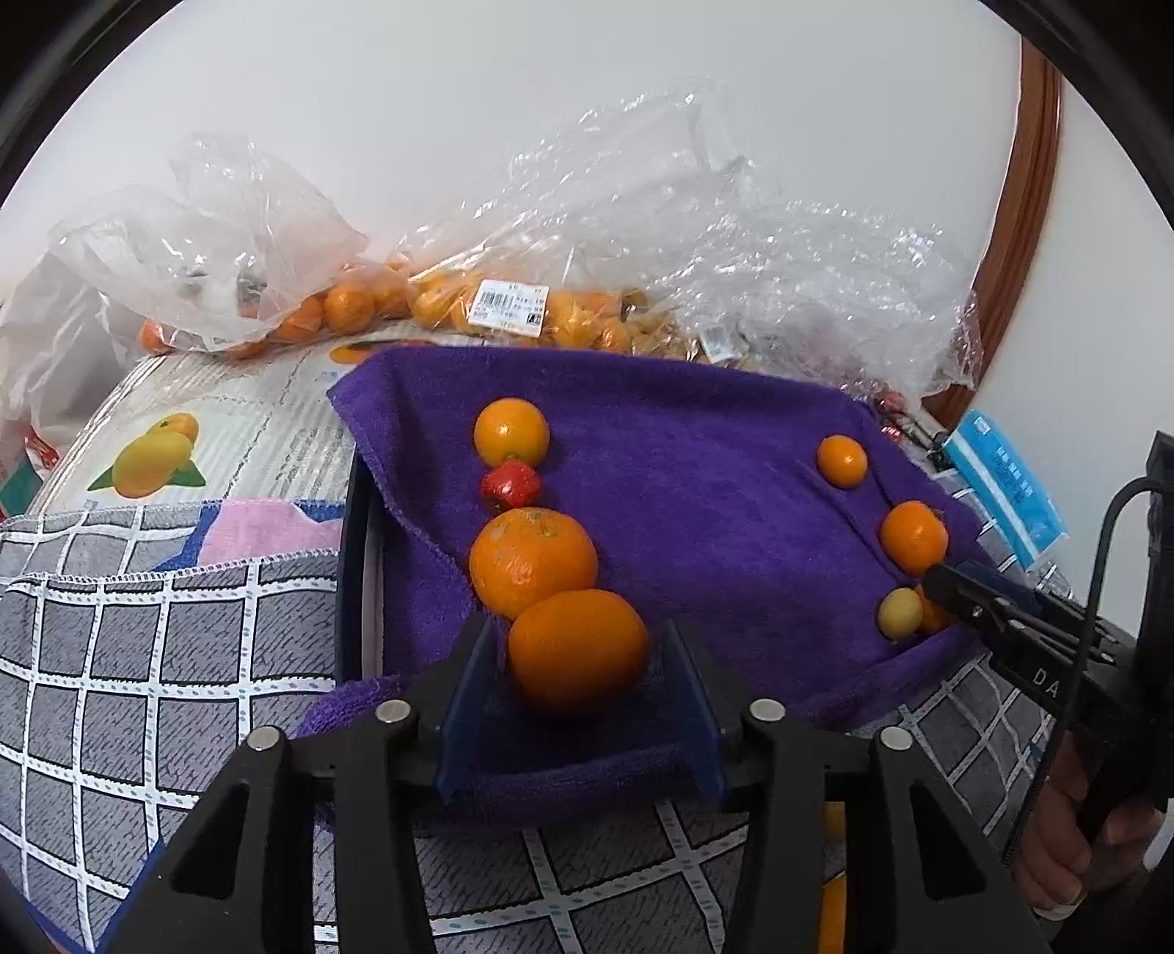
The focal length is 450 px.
Input: Suppose the image is cut down the middle and the two halves trade places. Would the yellowish small fruit at pixel 901,613 then sit in the left-hand half?
Output: yes
Input: With pixel x increasing to the right, is the image centre's x minus the yellowish small fruit at pixel 901,613's x-coordinate positive or negative?
Output: negative
